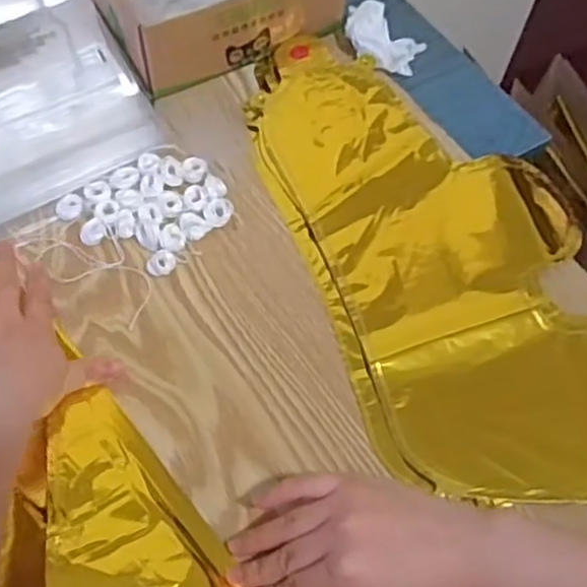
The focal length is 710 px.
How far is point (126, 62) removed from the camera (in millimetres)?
600

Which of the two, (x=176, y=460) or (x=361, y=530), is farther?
(x=176, y=460)

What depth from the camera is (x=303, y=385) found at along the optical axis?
1.551 ft

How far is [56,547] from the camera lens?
383 mm

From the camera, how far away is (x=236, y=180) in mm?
557

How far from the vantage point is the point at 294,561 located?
15.04 inches

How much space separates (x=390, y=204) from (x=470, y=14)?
119.7 cm

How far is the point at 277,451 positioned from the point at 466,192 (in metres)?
0.25

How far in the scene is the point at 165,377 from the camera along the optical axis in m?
0.47

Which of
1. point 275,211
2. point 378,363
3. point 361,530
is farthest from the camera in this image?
point 275,211

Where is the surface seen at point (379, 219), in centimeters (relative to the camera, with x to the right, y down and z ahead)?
(6.1, -5.3, 54.0)

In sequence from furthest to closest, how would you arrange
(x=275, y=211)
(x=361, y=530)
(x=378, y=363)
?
(x=275, y=211)
(x=378, y=363)
(x=361, y=530)

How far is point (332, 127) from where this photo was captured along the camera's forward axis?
0.58 meters

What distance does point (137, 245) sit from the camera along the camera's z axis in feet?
1.71

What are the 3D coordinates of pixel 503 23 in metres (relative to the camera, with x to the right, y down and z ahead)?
(0.418, -0.542, 1.557)

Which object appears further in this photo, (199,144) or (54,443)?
(199,144)

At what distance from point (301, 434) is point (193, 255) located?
0.511 feet

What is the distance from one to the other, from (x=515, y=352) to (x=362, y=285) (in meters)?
0.11

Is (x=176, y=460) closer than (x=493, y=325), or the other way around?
(x=176, y=460)

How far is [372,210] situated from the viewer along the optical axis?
1.788 feet

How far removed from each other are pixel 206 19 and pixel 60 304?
9.76 inches

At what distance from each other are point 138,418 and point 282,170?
0.23 m

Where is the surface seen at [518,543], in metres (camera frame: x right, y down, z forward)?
(0.114, 0.129, 0.368)
